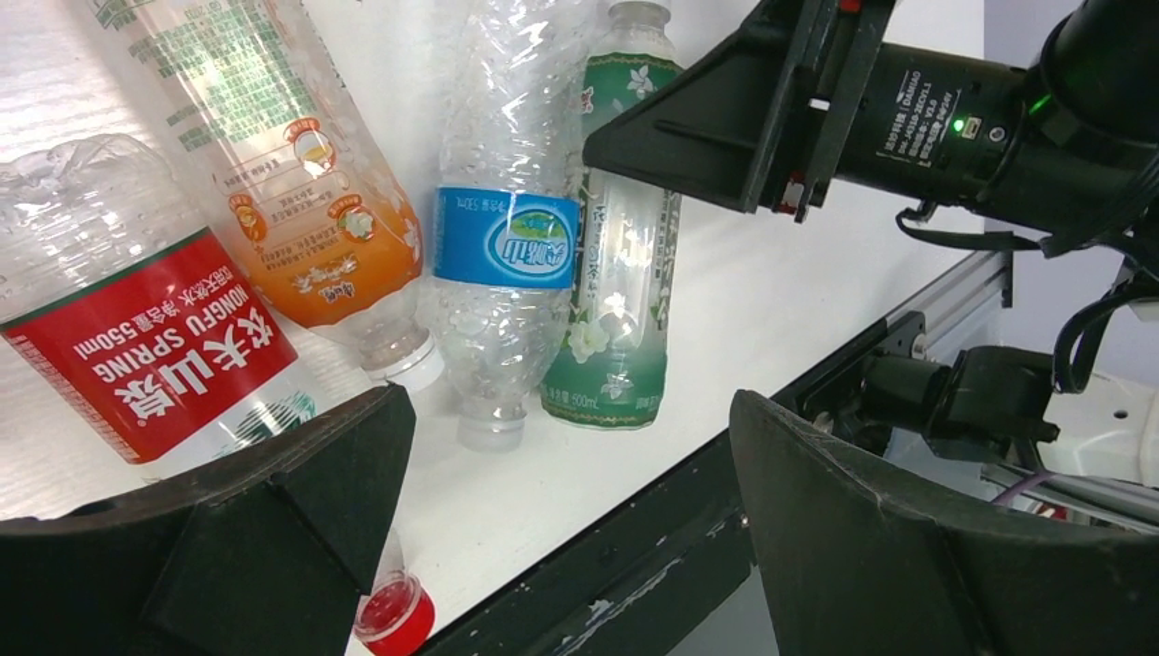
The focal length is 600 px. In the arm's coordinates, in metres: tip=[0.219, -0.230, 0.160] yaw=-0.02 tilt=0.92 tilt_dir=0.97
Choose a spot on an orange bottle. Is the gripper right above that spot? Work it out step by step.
Orange bottle: pixel (219, 62)
Going straight down, the gripper lands at: (413, 338)
Gap right in the image: about -0.063 m
Gap up in the image: about 0.093 m
Image right, in the arm's axes = (cos(yaw), sin(yaw)) = (cos(-0.02), sin(-0.02)) = (1.000, -0.020)
Image up, in the arm's axes = (-sin(yaw), cos(yaw)) = (0.020, 1.000)
Move = gap right * image right + gap up * image up = -0.063 * (1.000, -0.020) + 0.093 * (0.020, 1.000) = (-0.061, 0.094) m
Goal = tip + move = (0.219, -0.230) + (-0.061, 0.094) = (0.158, -0.136) m
Length of the move = sqrt((-0.061)^2 + 0.094^2) = 0.112 m
Lined up (within 0.02 m)? 0.112 >= 0.02, so no
